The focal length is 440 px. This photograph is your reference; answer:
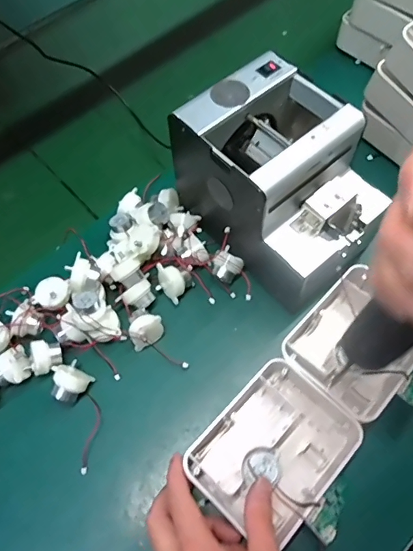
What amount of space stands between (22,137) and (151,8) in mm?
512

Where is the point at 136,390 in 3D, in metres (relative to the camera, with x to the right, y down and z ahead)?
(-0.067, 0.110, 0.417)

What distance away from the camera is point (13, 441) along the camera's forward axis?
1.311 ft

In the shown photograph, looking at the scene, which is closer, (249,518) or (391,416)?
(249,518)

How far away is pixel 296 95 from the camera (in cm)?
41.9

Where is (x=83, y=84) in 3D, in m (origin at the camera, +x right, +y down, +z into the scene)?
(-0.168, -0.260, 0.595)

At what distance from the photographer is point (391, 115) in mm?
493

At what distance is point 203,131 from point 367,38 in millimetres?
354

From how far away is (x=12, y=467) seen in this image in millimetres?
392

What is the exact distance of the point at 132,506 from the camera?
0.38m

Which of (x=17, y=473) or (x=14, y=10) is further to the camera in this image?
(x=14, y=10)

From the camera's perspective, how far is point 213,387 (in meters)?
0.42

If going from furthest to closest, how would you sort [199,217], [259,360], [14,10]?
[14,10] → [199,217] → [259,360]

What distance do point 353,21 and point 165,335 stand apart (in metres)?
0.48

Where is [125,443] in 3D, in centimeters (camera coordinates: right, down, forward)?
(-7.4, 15.4, 40.0)

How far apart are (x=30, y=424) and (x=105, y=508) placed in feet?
0.34

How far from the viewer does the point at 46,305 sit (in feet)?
1.44

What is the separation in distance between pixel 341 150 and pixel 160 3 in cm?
74.9

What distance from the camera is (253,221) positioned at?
1.272 ft

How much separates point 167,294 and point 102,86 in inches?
12.92

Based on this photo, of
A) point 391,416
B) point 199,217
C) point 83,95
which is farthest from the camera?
point 83,95

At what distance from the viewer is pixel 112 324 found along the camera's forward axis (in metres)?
0.42
